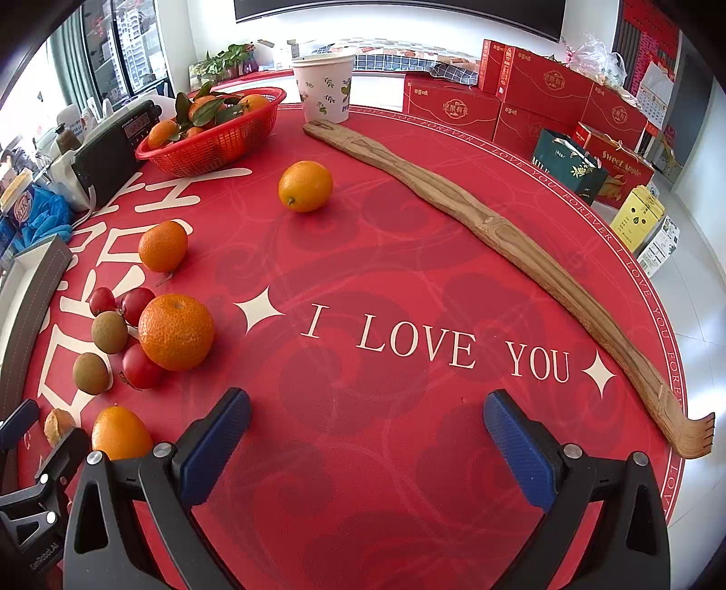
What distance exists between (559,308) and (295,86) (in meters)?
1.642

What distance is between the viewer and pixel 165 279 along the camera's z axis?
5.91 inches

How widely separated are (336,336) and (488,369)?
0.074m

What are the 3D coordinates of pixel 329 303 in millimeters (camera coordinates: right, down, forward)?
(-18, -3, 140)

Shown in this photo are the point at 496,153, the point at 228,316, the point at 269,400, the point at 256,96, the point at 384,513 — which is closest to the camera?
the point at 384,513

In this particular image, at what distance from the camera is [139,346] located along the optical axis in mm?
106

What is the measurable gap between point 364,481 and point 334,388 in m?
0.042

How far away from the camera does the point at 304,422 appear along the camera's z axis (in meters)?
0.109

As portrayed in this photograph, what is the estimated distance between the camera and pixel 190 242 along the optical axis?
0.167 metres

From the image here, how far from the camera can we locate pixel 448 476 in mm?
96

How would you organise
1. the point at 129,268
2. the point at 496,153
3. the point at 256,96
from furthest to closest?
the point at 496,153 → the point at 256,96 → the point at 129,268

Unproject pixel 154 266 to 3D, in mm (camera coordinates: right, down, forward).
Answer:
(-131, -28, 136)

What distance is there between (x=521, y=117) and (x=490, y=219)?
1205 millimetres

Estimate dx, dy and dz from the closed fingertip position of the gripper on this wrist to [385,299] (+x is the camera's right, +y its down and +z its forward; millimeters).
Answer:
(9, -42, 12)

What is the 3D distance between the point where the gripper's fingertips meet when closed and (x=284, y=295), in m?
0.063

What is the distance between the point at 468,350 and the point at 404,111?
4.352ft

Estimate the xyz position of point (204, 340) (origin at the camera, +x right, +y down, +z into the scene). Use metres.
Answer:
(-0.072, 0.013, 0.110)

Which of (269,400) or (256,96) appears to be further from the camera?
(256,96)

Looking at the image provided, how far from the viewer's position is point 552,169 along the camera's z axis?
0.821m

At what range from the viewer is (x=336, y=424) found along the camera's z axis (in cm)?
10.9

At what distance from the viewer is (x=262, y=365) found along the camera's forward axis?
0.401ft

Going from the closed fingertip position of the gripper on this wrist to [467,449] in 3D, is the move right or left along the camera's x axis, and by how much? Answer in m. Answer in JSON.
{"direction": "right", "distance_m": 0.041}

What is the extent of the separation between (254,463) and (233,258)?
0.387 feet

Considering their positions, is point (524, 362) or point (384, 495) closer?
point (384, 495)

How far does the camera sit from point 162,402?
0.109 metres

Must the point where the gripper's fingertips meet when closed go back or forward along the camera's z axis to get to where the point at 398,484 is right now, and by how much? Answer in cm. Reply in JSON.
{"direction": "back", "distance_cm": 3.4}

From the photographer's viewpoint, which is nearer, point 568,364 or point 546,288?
point 568,364
